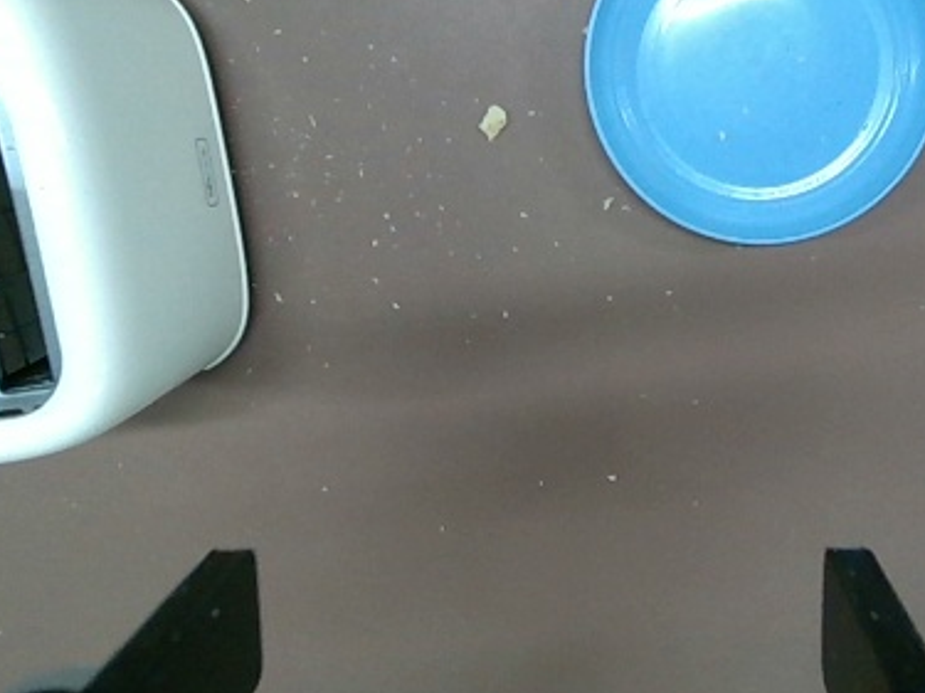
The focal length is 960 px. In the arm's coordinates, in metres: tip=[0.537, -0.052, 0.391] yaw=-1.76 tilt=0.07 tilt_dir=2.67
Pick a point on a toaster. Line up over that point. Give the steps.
Toaster: pixel (40, 87)
Where the gripper would land: (601, 205)
Error right in the picture ≈ -0.227 m
Error up in the picture ≈ 0.081 m
Picture right, in the arm's axes = (cos(yaw), sin(yaw)) = (cos(-1.76), sin(-1.76)) = (-0.188, -0.982)
Picture up, in the arm's axes = (-sin(yaw), cos(yaw)) = (0.982, -0.188)
Move = error right * picture right + error up * picture up = -0.227 * (-0.188, -0.982) + 0.081 * (0.982, -0.188) = (0.122, 0.208) m
Target = tip + move = (0.537, -0.052) + (0.122, 0.208) = (0.659, 0.156) m
Length of the move = sqrt(0.122^2 + 0.208^2) = 0.241 m
Lined up already (within 0.02 m)? 0.241 >= 0.02, so no
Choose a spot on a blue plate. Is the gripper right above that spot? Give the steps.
Blue plate: pixel (763, 38)
Where the gripper would land: (601, 205)
Error right in the picture ≈ 0.094 m
Error up in the picture ≈ 0.094 m
Picture right, in the arm's axes = (cos(yaw), sin(yaw)) = (cos(-1.76), sin(-1.76)) = (-0.188, -0.982)
Picture up, in the arm's axes = (-sin(yaw), cos(yaw)) = (0.982, -0.188)
Move = error right * picture right + error up * picture up = 0.094 * (-0.188, -0.982) + 0.094 * (0.982, -0.188) = (0.075, -0.110) m
Target = tip + move = (0.537, -0.052) + (0.075, -0.110) = (0.612, -0.162) m
Length of the move = sqrt(0.075^2 + (-0.110)^2) = 0.133 m
Lined up (within 0.02 m)? 0.133 >= 0.02, so no
